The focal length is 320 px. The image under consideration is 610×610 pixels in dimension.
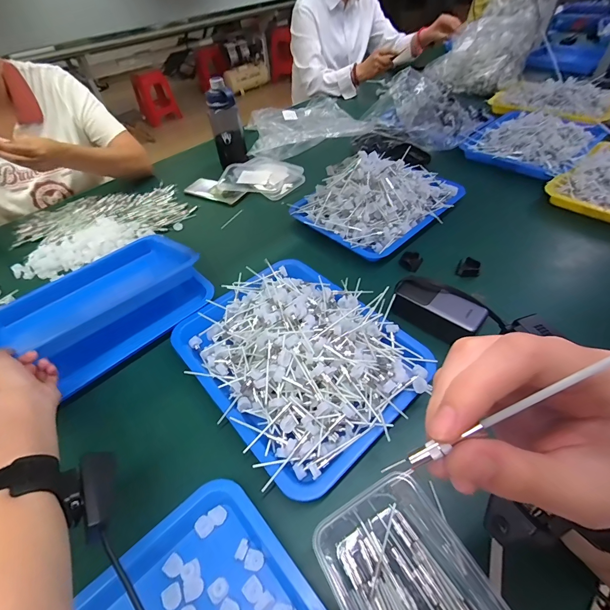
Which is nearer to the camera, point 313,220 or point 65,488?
point 65,488

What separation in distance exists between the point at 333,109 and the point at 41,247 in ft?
3.169

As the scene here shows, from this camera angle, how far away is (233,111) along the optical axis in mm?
852

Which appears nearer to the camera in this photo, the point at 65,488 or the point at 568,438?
the point at 568,438

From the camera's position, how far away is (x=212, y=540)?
0.341 meters

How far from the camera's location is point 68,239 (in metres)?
0.706

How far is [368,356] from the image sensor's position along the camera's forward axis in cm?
42.5

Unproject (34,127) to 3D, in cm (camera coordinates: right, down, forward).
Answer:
(-68.8, -45.2, 81.9)

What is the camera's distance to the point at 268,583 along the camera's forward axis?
31.6 cm

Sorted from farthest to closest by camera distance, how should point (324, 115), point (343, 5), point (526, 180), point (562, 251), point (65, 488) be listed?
point (343, 5), point (324, 115), point (526, 180), point (562, 251), point (65, 488)

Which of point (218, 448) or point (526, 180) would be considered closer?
point (218, 448)

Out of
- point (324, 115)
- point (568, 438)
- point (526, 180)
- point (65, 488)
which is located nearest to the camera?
point (568, 438)

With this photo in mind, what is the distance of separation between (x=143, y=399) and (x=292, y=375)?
0.231 meters

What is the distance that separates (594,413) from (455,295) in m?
0.391

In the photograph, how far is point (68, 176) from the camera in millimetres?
883

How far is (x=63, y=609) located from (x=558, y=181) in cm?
98.5

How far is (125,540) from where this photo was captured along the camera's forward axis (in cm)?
36.2

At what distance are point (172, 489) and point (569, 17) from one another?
289.2cm

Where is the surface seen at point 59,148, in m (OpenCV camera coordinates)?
(-0.523, -0.333, 0.686)

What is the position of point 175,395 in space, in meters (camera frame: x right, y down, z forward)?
(-0.195, 0.135, 0.481)

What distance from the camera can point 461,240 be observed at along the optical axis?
0.753m

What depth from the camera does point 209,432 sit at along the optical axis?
18.39 inches

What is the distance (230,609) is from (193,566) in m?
0.054
